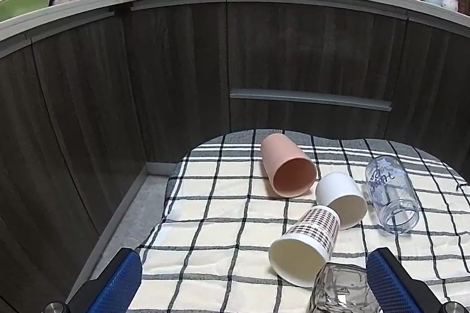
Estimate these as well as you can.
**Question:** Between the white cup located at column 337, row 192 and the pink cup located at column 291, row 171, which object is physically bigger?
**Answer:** the pink cup

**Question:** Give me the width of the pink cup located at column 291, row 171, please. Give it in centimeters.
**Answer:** 6.5cm

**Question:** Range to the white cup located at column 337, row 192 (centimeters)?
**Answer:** 36.5cm

